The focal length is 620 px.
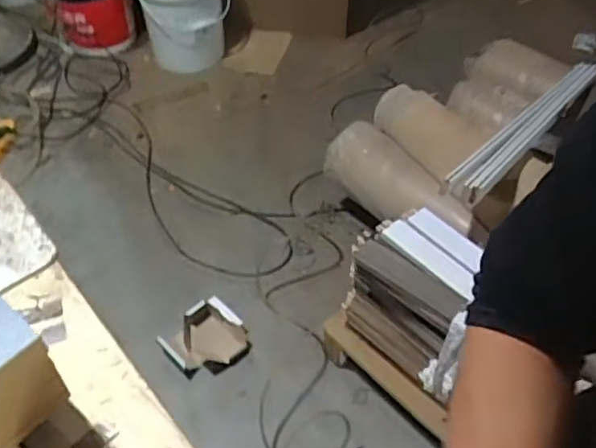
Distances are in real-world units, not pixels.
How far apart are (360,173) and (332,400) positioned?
1.918 ft

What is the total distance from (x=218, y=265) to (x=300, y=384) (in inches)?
14.94

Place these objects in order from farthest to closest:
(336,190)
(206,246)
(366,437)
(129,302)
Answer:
1. (336,190)
2. (206,246)
3. (129,302)
4. (366,437)

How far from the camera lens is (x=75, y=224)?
1613 mm

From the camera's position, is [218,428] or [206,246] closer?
[218,428]

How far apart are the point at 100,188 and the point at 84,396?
128.5 cm

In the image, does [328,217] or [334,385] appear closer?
[334,385]

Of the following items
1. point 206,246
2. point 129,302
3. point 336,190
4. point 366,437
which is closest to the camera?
point 366,437

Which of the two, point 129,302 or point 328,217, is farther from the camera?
point 328,217

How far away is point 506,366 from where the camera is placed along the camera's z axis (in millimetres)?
359

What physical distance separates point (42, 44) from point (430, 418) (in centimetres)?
184.0

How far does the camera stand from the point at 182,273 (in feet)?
5.193

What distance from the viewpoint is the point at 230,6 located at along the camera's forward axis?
212.6 cm

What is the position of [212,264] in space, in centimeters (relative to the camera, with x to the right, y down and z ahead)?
(-22.7, 10.6, 162.6)

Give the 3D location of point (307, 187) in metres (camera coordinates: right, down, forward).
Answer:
(0.026, -0.105, 1.786)

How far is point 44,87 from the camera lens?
1.998m

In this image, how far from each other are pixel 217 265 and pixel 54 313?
3.356 ft

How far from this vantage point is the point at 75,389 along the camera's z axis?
0.551 meters

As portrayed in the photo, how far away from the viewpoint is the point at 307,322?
1.524 m

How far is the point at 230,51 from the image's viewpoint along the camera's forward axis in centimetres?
240.3

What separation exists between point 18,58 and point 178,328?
1188 mm

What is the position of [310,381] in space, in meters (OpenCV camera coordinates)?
(0.028, 0.369, 1.460)

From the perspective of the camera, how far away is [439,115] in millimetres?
1641
